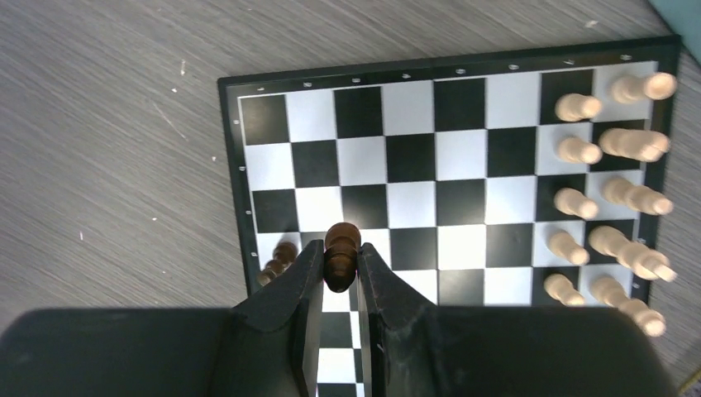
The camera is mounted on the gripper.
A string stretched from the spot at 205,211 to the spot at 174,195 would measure 27 mm.
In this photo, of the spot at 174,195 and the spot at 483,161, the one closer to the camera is the spot at 483,161.
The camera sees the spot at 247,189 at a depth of 252 mm.
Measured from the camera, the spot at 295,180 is 247 mm away.
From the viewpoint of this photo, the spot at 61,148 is 278 mm away.
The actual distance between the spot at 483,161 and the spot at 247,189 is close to 160 mm.
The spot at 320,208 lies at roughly 249 mm from the camera.
